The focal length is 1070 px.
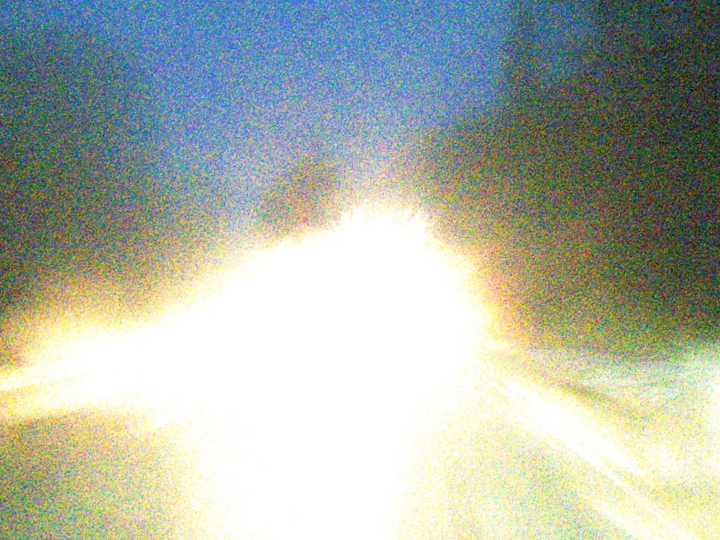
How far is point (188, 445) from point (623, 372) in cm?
1164

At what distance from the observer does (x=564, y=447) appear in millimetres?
11053

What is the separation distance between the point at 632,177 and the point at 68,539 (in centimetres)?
3083

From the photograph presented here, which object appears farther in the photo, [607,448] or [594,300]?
[594,300]

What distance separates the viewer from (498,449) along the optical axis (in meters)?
10.4

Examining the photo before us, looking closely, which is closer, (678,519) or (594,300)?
(678,519)

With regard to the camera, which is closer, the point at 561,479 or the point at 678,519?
the point at 678,519

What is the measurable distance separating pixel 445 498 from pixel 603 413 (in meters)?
5.61

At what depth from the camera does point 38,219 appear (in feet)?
66.7

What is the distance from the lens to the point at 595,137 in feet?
119

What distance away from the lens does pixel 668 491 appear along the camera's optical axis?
8505mm

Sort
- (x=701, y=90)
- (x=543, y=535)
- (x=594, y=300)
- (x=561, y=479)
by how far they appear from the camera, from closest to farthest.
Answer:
(x=543, y=535)
(x=561, y=479)
(x=701, y=90)
(x=594, y=300)

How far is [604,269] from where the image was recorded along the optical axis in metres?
34.9

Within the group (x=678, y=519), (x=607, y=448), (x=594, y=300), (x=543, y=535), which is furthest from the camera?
(x=594, y=300)

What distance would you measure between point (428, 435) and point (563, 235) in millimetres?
33100

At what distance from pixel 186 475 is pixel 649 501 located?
3.78m

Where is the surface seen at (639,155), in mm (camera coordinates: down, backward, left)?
(-3602, -35007, -9189)

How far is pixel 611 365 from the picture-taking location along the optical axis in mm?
22412

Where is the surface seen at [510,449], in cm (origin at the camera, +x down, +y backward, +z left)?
(177, -1094, -156)

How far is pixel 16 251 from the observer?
21.2 m

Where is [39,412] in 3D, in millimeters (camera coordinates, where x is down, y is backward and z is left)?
(1997, -15951, 4674)

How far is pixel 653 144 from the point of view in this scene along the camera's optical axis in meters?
35.3

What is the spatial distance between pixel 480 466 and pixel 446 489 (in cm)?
109
